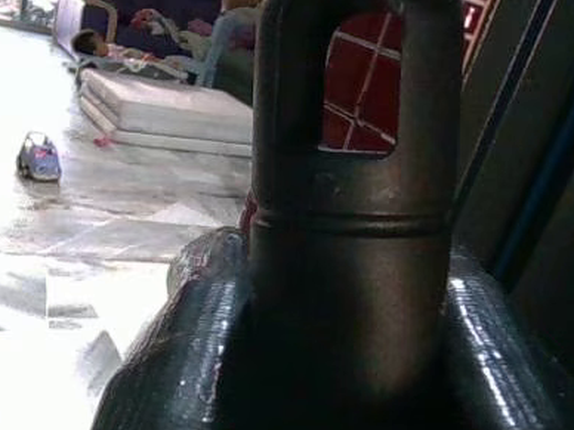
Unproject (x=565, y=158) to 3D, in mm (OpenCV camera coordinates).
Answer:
(177, -36, 384)

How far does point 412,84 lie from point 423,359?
2.9 centimetres

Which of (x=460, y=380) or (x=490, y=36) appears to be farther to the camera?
(x=490, y=36)

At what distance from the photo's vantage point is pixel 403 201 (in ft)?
0.198

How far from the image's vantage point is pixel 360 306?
0.200 feet

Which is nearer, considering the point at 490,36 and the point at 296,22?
the point at 296,22

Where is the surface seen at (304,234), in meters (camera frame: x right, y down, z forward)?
(0.002, 0.002, 0.062)

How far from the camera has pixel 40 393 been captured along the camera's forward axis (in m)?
1.164

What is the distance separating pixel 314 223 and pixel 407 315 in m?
0.014

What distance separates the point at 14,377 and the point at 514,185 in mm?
1108

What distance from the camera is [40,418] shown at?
3.629 ft

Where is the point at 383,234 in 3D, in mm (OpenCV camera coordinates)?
(10, 2, 60)

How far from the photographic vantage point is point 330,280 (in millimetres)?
61

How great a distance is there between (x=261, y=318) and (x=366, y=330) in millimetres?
12

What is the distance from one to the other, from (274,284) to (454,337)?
2.0cm

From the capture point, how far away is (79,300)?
1.484m

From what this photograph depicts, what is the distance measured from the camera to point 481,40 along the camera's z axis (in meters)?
0.336

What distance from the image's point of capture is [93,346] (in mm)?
1339

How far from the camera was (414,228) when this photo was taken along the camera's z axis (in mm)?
61

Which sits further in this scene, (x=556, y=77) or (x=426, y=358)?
(x=556, y=77)
